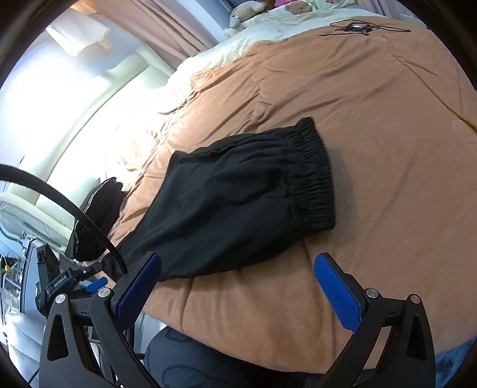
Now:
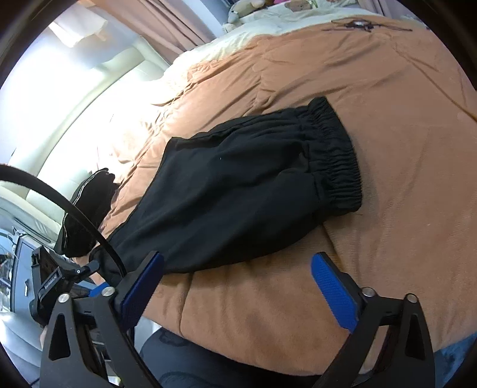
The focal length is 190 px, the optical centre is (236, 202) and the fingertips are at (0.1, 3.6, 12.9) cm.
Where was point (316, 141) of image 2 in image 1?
[296, 165]
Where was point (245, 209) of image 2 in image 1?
[233, 226]
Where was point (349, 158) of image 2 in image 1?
[325, 182]
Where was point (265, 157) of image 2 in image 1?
[252, 179]
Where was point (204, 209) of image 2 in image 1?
[200, 223]
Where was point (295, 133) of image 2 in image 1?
[279, 157]
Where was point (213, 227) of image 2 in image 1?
[208, 240]
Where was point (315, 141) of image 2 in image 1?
[296, 166]
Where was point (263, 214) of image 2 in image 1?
[248, 232]
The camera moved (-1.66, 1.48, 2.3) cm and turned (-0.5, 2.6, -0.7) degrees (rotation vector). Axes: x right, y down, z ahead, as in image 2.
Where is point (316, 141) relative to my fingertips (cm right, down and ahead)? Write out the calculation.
Same point in image 1: (296, 165)
Lens distortion: too large to triangulate
Estimated depth ~ 12.6 cm
Right of the camera ~ 5.9 cm
Down from the camera ~ -4.5 cm
Offset = (right, down, depth) - fingertips = (5.9, -4.5, 12.6) - (0.1, 3.6, 12.9) = (5.8, -8.1, -0.3) cm
Would the fingertips close on that exact spot? no
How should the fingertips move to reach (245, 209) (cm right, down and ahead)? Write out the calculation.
Same point in image 1: (233, 226)
Lens distortion: small
Corrected for the turn = (233, 226) rotated by (0.5, -2.6, 0.7) degrees = (224, 224)
Parallax in x = 224 - 245 = -21 px
Pixels from centre = 224 - 236 = -12 px
Depth = (focal length * move right - pixels from centre * move ahead) / parallax = (190 * (-1.66) - (-12) * 2.3) / (-21) = (-315.4 - (-27.6)) / (-21) = -287.8 / (-21) = 13.7 cm
Right of the camera = (x - centre x) * depth / focal length = (245 - 236) * 13.7 / 190 = 0.6 cm
Down from the camera = (y - centre y) * depth / focal length = (209 - 202) * 13.7 / 190 = 0.5 cm
Offset = (right, down, depth) - fingertips = (0.6, 0.5, 13.7) - (0.1, 3.6, 12.9) = (0.5, -3.1, 0.8) cm
Would the fingertips close on that exact spot? no
